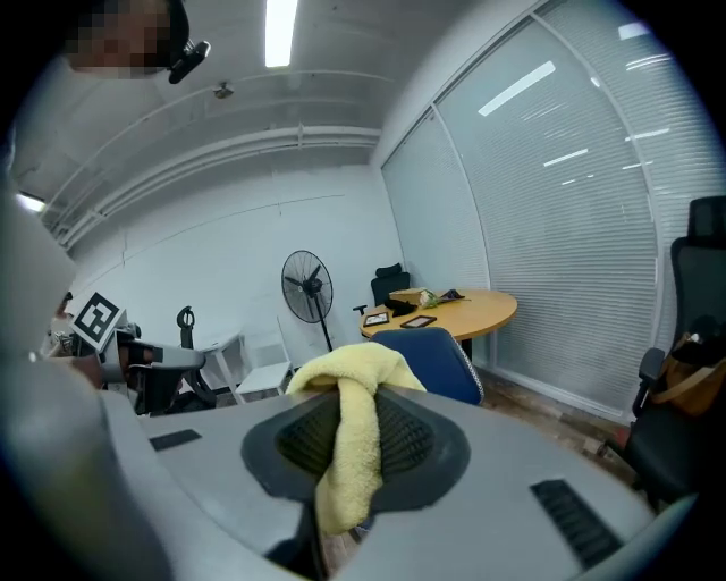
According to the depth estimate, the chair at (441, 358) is 49.7 centimeters from the camera.
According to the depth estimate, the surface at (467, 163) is 94.0 centimeters from the camera.
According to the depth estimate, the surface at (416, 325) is 76.9 centimeters from the camera.
